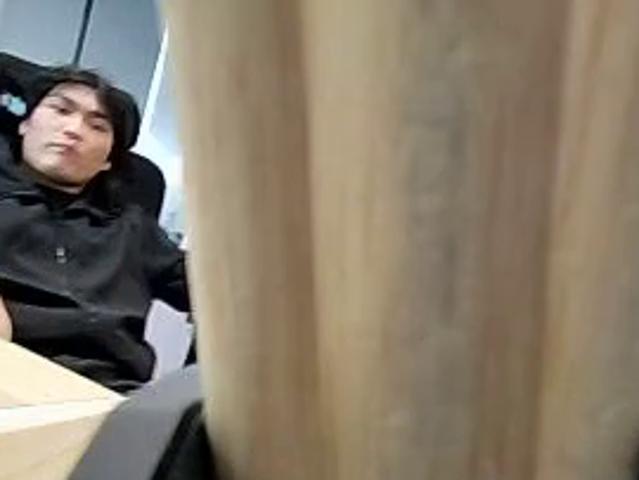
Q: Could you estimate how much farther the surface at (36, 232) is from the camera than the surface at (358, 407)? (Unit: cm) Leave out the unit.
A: 131.4
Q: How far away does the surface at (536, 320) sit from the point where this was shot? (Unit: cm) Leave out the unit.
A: 6.2
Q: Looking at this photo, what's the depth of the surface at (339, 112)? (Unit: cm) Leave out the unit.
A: 6.2
